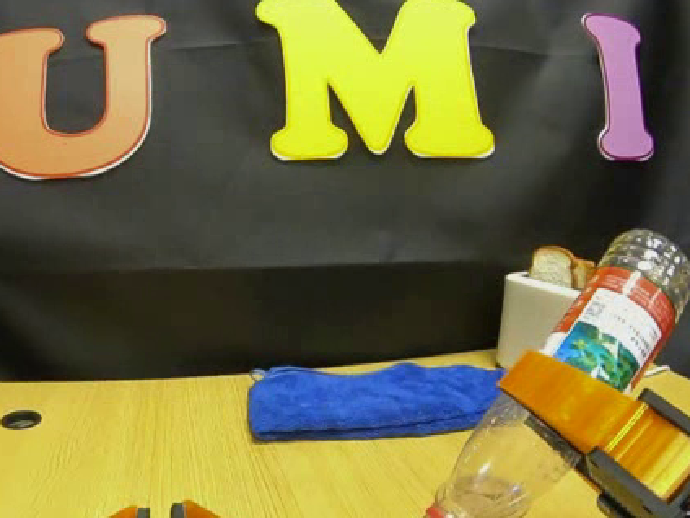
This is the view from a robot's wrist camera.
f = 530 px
Camera-wise, pixel (101, 264) or pixel (611, 228), which is closer?
Pixel (101, 264)
Camera-wise, pixel (69, 395) or pixel (202, 163), which is closer?
Pixel (69, 395)
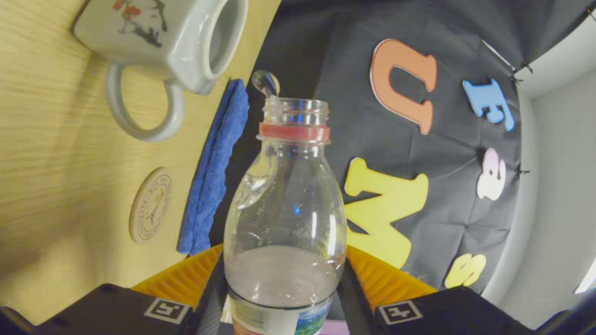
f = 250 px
Camera-wise, pixel (329, 234) or pixel (447, 230), which is closer?
Pixel (329, 234)
Camera-wise, pixel (261, 251) or pixel (348, 114), which is closer?
Pixel (261, 251)
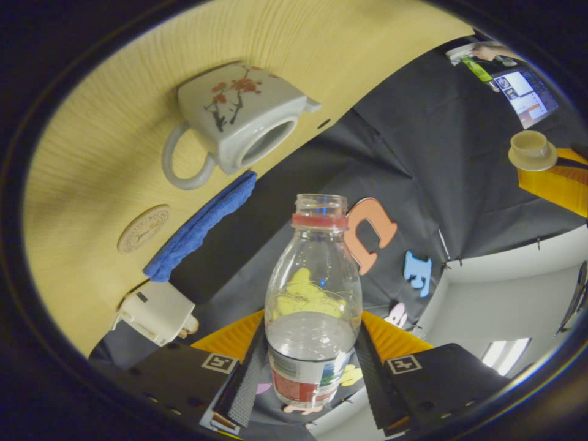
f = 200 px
Camera-wise, pixel (245, 381) or pixel (323, 202), which is closer?
Pixel (245, 381)
